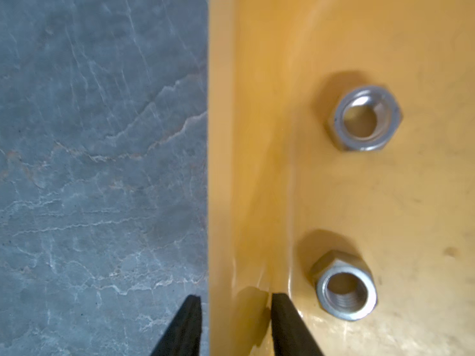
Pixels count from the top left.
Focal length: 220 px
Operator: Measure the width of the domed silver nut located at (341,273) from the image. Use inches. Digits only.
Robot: 1
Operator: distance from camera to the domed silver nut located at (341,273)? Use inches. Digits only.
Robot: 4
